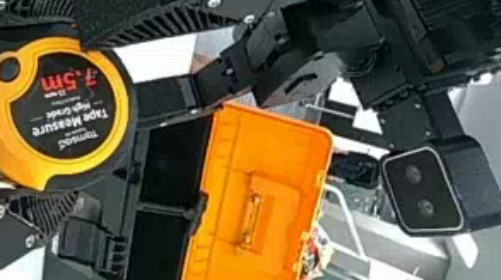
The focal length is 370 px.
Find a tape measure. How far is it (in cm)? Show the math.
Position in the image: (40, 96)
Endpoints: (32, 28), (32, 186)
Span in the image = 186 - 28 = 158 px
Real span ≈ 7.0 cm
Depth = focal length * real span / span in the image = 370 * 7.0 / 158 = 16.4 cm
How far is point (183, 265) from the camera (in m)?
0.608
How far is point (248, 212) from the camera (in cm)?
59.2
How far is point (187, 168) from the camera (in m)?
0.578
